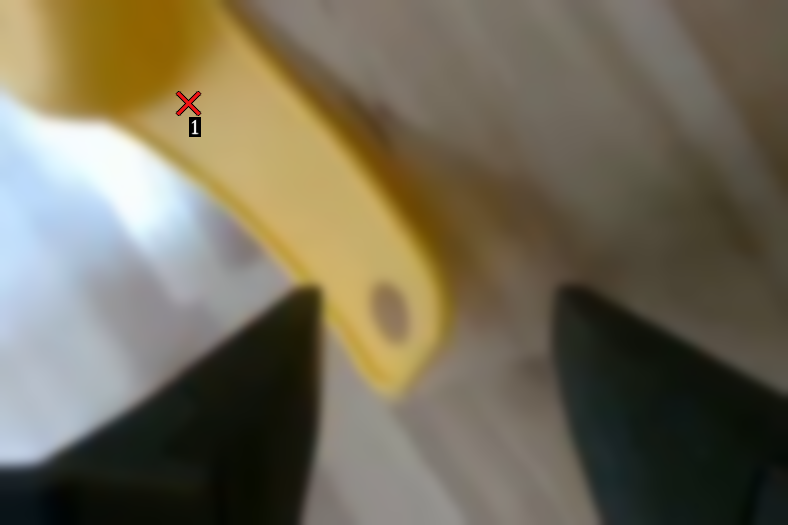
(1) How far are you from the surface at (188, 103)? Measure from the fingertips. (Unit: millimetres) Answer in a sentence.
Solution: The gap between the jaw tips and the surface at (188, 103) is about 72 mm.
